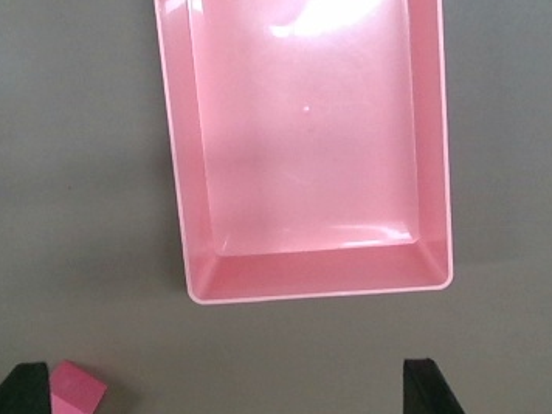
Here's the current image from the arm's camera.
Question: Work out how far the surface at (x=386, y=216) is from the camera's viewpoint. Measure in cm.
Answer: 63.6 cm

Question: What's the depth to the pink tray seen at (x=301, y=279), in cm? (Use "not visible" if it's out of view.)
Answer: 58.4 cm

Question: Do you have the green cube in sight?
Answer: No

